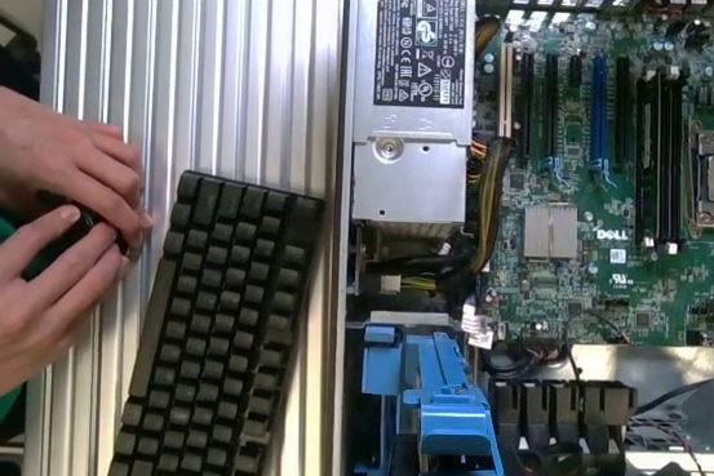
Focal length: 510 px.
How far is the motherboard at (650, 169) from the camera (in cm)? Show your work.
Real span: about 28.9 cm
Edges: (650, 14), (650, 343)
Apparent span = 343 - 14 = 329 px
Depth = focal length * real span / apparent span = 510 * 28.9 / 329 = 44.8 cm
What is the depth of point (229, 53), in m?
0.463
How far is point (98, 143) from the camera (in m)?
0.410
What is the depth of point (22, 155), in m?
0.370
